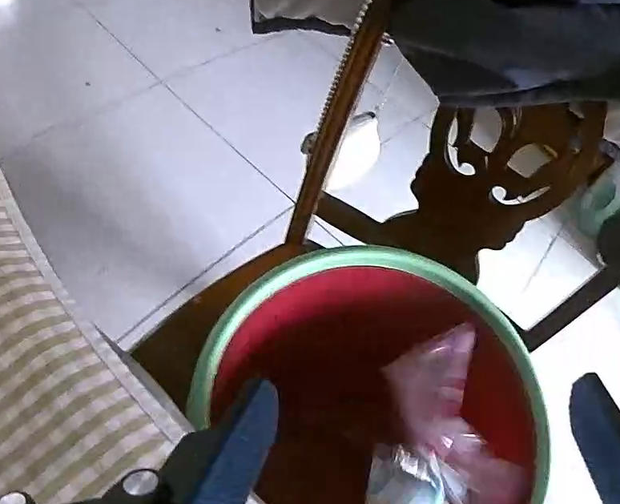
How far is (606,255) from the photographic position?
0.130m

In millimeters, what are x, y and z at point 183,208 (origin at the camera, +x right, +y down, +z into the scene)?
(-305, -101, 1155)

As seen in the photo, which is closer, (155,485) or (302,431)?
(155,485)

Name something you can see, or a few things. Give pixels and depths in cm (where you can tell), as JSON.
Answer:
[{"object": "carved wooden chair", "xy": [493, 199], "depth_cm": 49.6}, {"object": "pink wrapper", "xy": [436, 384]}]

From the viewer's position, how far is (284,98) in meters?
1.463

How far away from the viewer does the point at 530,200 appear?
1.556ft

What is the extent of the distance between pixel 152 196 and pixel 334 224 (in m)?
0.678

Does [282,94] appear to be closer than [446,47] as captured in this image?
No

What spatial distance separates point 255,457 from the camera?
0.346ft

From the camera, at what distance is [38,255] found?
0.224m

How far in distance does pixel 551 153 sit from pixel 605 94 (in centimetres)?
11.0

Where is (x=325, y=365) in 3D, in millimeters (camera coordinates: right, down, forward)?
(12, 104, 448)

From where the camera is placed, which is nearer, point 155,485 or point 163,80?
point 155,485

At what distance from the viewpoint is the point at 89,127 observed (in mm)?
1228

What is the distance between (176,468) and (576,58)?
0.392 m

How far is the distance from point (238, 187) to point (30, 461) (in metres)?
1.096

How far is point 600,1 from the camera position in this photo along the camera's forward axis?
29.3cm

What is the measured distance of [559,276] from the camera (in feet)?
4.253
